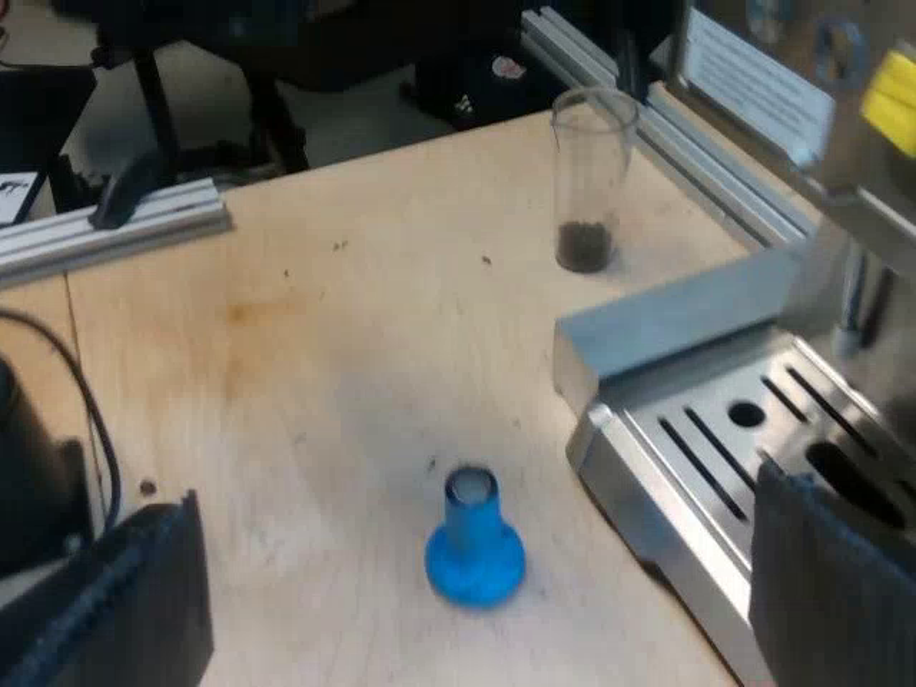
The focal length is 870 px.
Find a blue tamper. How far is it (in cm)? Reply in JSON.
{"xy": [475, 544], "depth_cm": 40.6}
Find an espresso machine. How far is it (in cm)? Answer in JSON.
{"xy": [802, 129], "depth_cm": 26.7}
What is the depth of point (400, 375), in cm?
53.6
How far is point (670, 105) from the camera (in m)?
0.70
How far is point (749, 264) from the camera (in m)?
0.52
